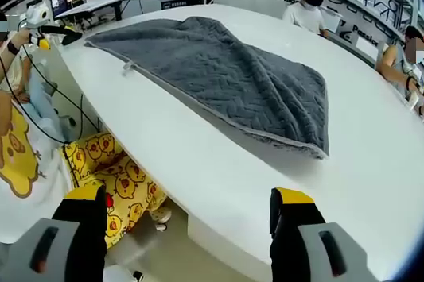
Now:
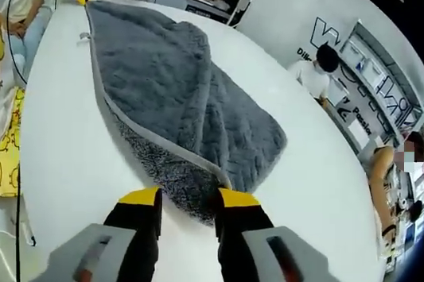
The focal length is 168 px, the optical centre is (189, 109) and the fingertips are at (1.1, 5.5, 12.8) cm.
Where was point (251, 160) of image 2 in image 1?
[314, 100]
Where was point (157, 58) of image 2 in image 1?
[201, 57]
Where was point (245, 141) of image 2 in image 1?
[302, 89]
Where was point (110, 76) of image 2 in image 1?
[186, 86]
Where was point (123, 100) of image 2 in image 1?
[214, 98]
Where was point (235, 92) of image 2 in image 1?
[271, 57]
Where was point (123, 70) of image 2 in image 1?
[189, 77]
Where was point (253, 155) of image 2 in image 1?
[312, 97]
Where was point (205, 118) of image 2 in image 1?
[274, 86]
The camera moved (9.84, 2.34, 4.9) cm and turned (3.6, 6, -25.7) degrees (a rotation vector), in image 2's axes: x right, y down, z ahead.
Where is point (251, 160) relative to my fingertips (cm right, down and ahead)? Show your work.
Same point in image 1: (314, 100)
Lens distortion: too large to triangulate
Depth by eye ≈ 22.4 cm
Right of the camera ≈ 9.1 cm
Down from the camera ≈ 7.4 cm
From the fingertips = (right, down, depth) - fingertips = (9.1, 7.4, 22.4) - (1.1, 5.5, 12.8) = (8.0, 1.9, 9.6) cm
If I closed now, would that point be between the fingertips? no
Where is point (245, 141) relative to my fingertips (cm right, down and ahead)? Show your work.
Same point in image 1: (302, 89)
Lens distortion: too large to triangulate
Depth by eye ≈ 24.7 cm
Right of the camera ≈ 8.7 cm
Down from the camera ≈ 5.0 cm
From the fingertips = (right, down, depth) - fingertips = (8.7, 5.0, 24.7) - (1.1, 5.5, 12.8) = (7.6, -0.5, 11.9) cm
If I closed now, would that point be between the fingertips? no
